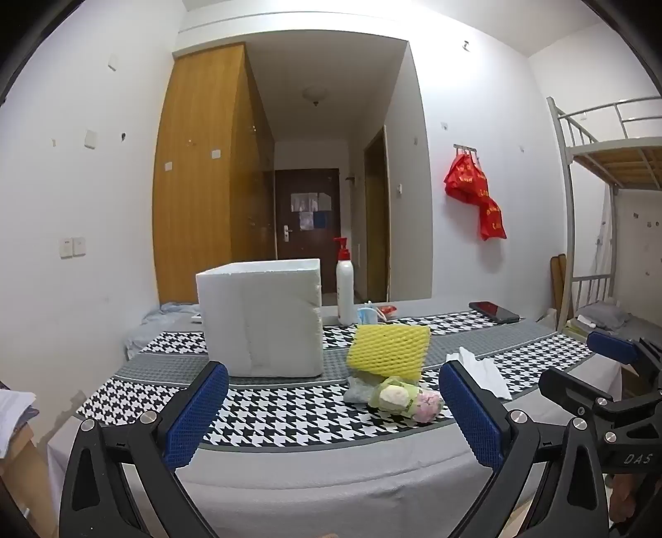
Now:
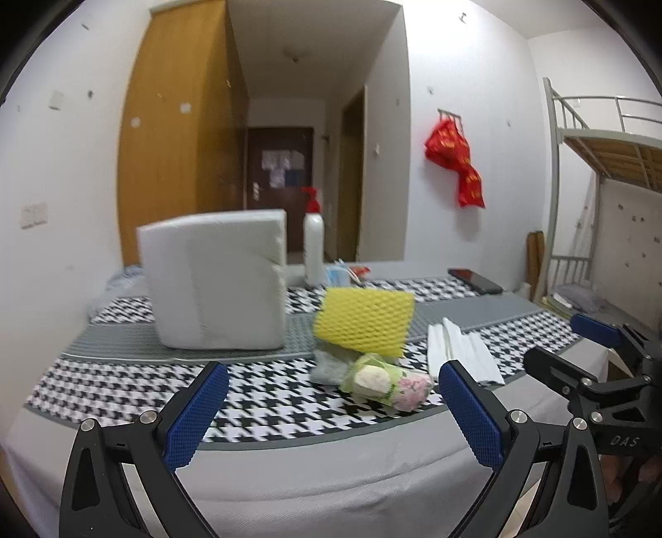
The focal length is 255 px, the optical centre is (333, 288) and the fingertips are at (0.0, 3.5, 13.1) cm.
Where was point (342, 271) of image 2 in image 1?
[370, 310]
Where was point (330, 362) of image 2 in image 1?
[361, 386]
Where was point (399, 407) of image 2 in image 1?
[417, 418]
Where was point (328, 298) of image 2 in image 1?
[358, 334]
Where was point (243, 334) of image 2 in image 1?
[286, 364]
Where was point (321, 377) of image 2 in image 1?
[353, 397]
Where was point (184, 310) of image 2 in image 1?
[235, 344]
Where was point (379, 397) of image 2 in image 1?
[400, 410]
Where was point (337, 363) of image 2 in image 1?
[366, 386]
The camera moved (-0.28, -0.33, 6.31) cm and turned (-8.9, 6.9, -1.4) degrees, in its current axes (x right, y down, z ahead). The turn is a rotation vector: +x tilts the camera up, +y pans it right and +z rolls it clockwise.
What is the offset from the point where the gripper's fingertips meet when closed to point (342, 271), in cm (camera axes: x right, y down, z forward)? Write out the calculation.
Same point in image 1: (370, 310)
Lens distortion: small
Without the rotation = (370, 310) rotated by (8.9, -6.9, 1.4) degrees = (339, 271)
Disparity in x = 339 - 342 = -3 px, too small to triangulate
Depth ≈ 36.2 cm
Right of the camera = (x - centre x) · depth / focal length = (342 - 333) · 36.2 / 255 = 1.3 cm
Down from the camera = (y - centre y) · depth / focal length = (271 - 288) · 36.2 / 255 = -2.4 cm
Offset = (right, down, depth) - fingertips = (1.3, -2.4, 36.2) - (0.0, 3.5, 13.1) = (1.3, -5.9, 23.1) cm
Between the fingers? no
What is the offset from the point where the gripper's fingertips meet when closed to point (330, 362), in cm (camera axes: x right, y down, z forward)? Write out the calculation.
Same point in image 1: (361, 386)
Lens distortion: too large to triangulate
Depth ≈ 27.9 cm
Right of the camera ≈ -0.3 cm
Down from the camera ≈ 8.3 cm
Offset = (right, down, depth) - fingertips = (-0.3, 8.3, 27.9) - (0.0, 3.5, 13.1) = (-0.3, 4.8, 14.8) cm
Between the fingers? no
